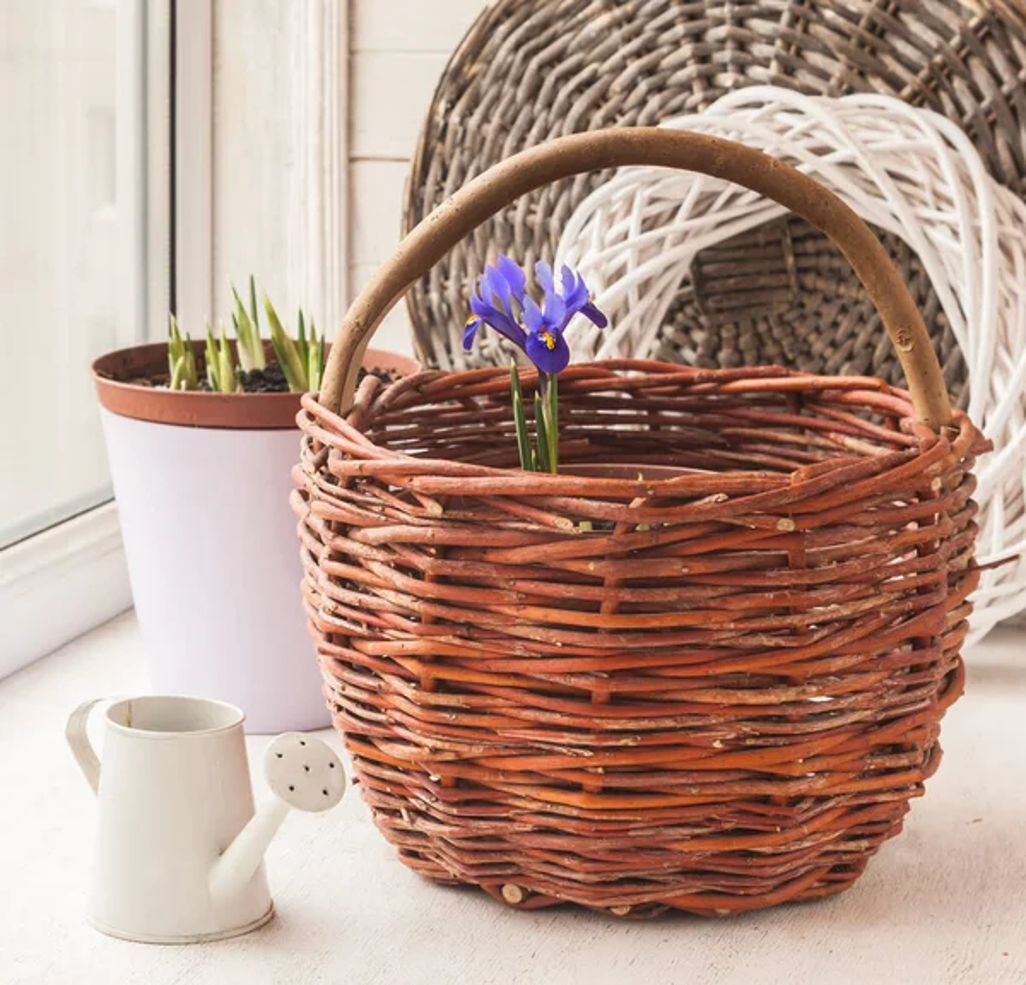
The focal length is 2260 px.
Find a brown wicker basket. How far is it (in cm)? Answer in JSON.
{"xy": [643, 614], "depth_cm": 82.5}
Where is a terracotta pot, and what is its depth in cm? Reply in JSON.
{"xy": [216, 539], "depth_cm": 109.5}
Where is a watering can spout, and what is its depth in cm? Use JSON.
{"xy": [289, 789], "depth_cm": 85.7}
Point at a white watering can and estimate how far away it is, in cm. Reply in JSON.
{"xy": [190, 816], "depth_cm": 87.5}
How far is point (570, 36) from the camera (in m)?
1.364
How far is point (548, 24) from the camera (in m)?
1.384
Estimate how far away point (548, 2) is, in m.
1.381
